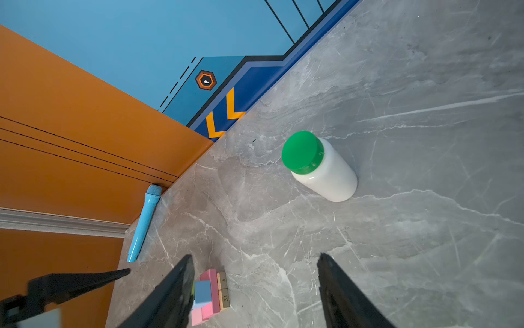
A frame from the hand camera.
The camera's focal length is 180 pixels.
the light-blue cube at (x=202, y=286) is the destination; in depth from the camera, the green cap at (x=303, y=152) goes farther
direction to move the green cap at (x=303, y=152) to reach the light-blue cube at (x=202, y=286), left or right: left
